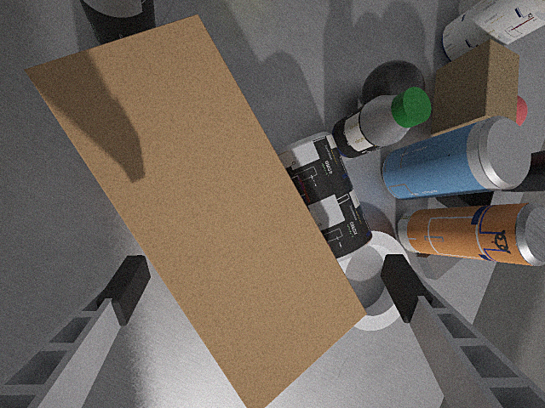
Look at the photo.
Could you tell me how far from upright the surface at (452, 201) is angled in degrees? 0°
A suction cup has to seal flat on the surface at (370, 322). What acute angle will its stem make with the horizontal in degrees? 90°
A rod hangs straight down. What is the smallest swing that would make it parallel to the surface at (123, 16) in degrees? 0°
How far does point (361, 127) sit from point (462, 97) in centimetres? 18 centimetres
